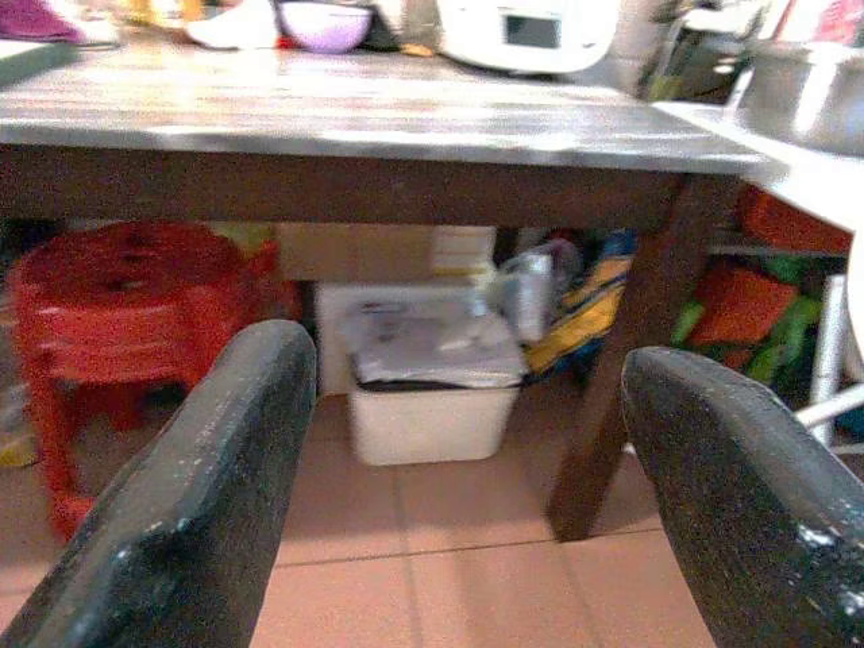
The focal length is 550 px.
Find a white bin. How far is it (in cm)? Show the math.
Location: (442, 424)
Edges: (352, 424), (503, 426)
Size in the image = √((503 − 352)² + (426 − 424)²) = 151 px
Physical size ≈ 29.1 cm
Distance from the camera = focal length × physical size / size in the image = 550 × 29.1 / 151 = 106.0 cm
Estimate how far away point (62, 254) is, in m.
0.82
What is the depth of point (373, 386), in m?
0.95
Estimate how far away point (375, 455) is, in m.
1.07
